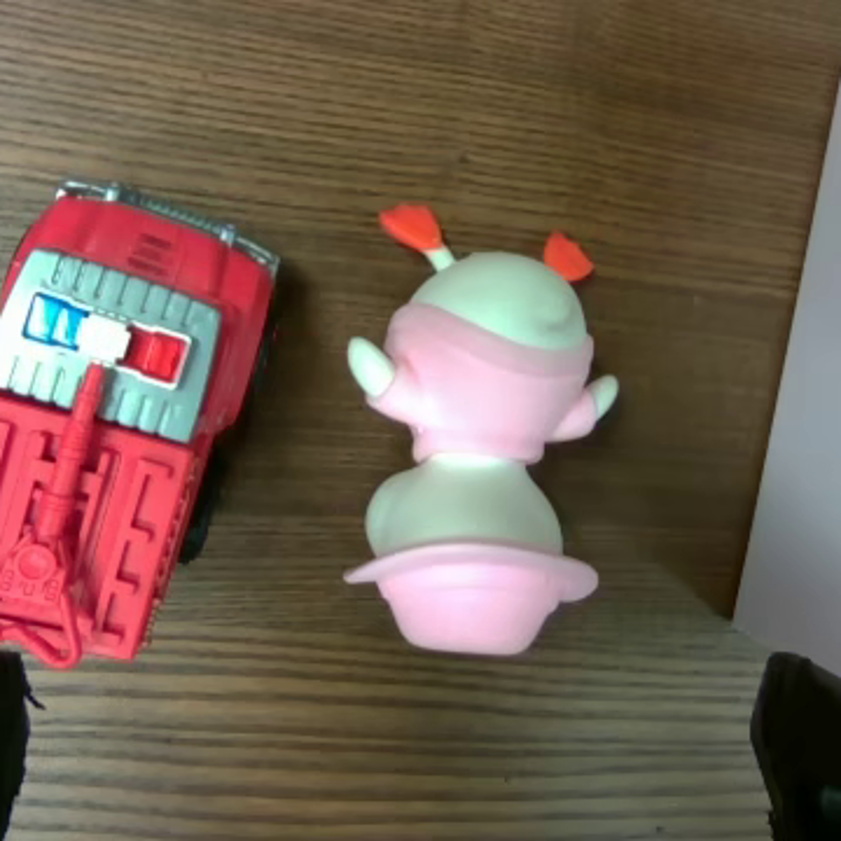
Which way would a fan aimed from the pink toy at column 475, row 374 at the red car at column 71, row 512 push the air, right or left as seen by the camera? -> Left.
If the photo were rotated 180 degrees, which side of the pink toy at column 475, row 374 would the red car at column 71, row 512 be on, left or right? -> Right.
